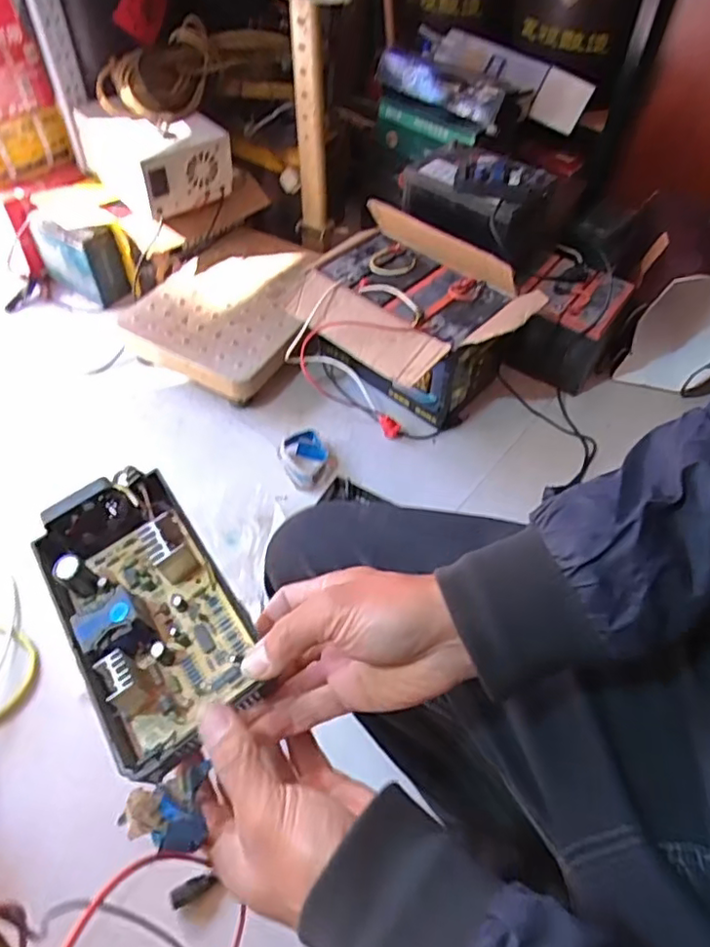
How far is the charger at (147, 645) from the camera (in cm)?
39.2
